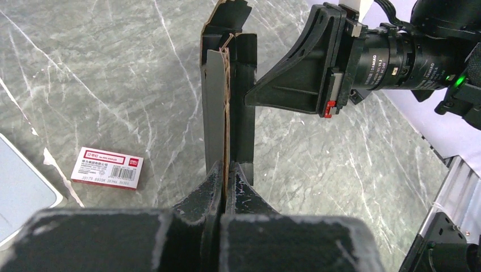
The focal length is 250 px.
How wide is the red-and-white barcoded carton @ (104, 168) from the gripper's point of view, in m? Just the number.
0.039
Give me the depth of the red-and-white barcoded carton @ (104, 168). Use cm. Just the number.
27.8
